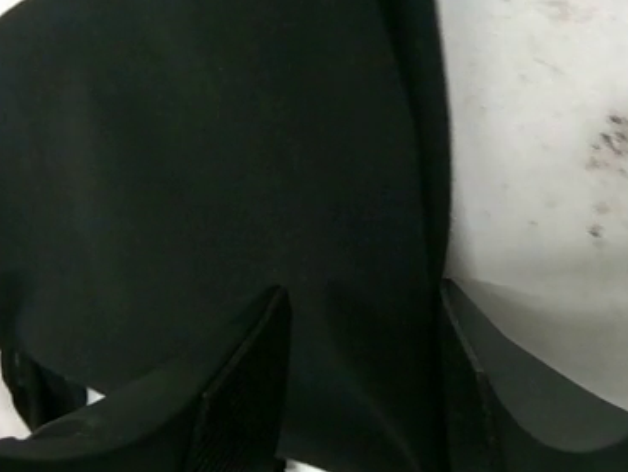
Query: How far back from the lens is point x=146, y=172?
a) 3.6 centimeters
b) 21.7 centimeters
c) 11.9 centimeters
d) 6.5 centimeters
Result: b) 21.7 centimeters
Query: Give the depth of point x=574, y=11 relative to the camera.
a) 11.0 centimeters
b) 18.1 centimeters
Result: a) 11.0 centimeters
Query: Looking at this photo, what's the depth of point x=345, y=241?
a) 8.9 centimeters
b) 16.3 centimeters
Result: b) 16.3 centimeters
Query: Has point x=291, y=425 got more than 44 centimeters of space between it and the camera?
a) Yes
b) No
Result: b) No
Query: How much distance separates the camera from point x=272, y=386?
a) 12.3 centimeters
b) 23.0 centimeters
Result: a) 12.3 centimeters
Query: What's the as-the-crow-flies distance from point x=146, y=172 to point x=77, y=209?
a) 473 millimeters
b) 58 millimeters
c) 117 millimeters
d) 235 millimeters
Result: b) 58 millimeters
